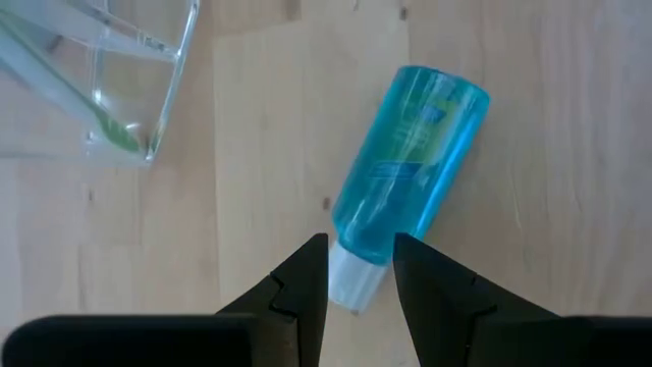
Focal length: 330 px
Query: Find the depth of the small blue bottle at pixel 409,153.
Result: Roughly 0.112 metres.
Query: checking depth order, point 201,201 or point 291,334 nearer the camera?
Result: Point 291,334.
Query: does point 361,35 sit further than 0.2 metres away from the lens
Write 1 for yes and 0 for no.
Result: 0
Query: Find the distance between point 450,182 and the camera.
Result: Roughly 0.118 metres.
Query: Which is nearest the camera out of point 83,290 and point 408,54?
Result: Point 408,54.
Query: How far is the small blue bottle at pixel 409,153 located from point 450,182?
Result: Roughly 0.020 metres.
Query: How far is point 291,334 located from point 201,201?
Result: Roughly 0.121 metres.
